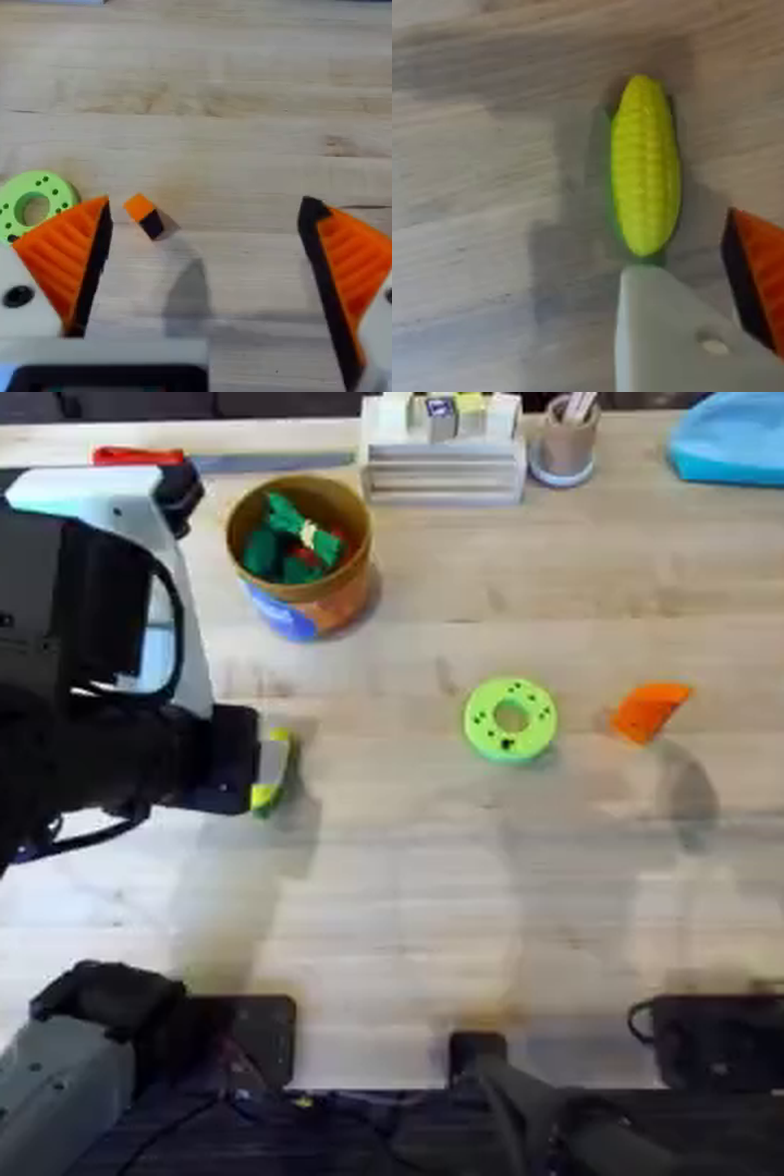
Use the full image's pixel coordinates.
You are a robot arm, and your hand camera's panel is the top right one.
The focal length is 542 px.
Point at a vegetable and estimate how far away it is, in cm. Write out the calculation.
Pixel: (645, 161)
Opposite edges: (610, 167), (682, 167)
Size in the image = 682 - 610 = 72 px
Actual size ≈ 3.4 cm
Depth = focal length · actual size / size in the image = 542 · 3.4 / 72 = 25.6 cm
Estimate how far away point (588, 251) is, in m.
0.282
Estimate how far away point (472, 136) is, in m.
0.263
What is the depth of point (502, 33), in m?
0.257
